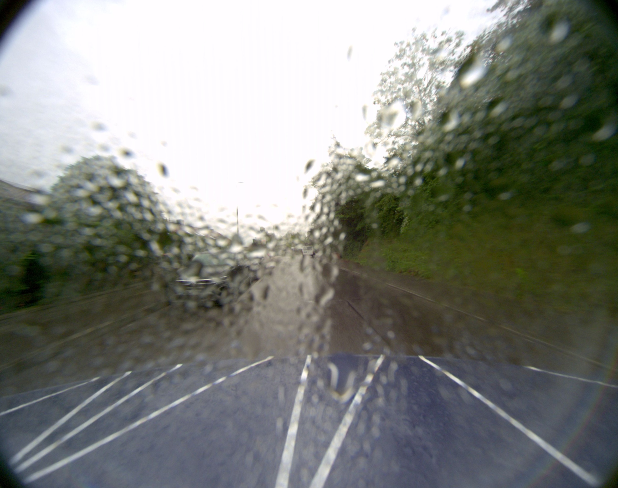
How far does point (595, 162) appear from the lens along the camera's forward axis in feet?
13.1

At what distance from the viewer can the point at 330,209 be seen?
2153 cm

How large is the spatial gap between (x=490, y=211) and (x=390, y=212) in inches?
235

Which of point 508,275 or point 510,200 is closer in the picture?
point 508,275

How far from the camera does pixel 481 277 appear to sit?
6235 millimetres

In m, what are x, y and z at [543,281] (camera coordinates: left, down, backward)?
(-5.06, 0.76, -4.70)

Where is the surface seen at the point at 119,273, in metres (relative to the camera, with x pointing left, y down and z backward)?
(6.09, 0.87, -6.93)

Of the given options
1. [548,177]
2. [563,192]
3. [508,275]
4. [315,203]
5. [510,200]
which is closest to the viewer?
[563,192]

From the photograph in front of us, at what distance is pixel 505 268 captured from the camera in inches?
217

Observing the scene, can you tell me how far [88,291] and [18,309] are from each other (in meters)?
1.42

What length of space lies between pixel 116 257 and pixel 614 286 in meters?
10.8

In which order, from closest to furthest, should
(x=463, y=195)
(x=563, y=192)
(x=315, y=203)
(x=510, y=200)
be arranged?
(x=563, y=192)
(x=510, y=200)
(x=463, y=195)
(x=315, y=203)

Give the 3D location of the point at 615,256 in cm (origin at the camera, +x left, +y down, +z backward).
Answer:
(-523, 17, -371)

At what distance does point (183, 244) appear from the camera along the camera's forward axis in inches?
396

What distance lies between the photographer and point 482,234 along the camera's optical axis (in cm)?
662

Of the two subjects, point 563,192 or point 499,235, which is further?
point 499,235

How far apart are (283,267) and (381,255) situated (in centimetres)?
925

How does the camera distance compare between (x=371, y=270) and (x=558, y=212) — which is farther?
(x=371, y=270)

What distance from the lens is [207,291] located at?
549 centimetres

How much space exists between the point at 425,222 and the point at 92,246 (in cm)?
1139

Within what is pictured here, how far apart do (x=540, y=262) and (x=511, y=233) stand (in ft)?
4.21

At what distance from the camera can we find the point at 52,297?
4.66 m

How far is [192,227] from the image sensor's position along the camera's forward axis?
38136 mm
